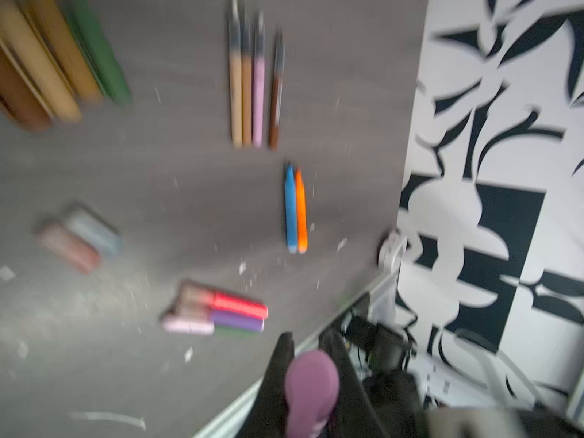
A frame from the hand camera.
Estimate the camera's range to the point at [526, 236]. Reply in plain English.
Relative to the camera, the point at [526, 236] sits at a depth of 53.5 cm.

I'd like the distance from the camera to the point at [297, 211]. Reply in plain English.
From the lens, the point at [297, 211] is about 35.7 cm away.

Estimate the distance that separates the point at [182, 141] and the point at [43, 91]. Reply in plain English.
The point at [182, 141] and the point at [43, 91] are 9.3 cm apart.

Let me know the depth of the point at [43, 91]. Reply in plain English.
The depth of the point at [43, 91] is 16.5 cm.

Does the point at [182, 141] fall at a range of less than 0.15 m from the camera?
nope

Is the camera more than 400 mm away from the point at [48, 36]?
nope

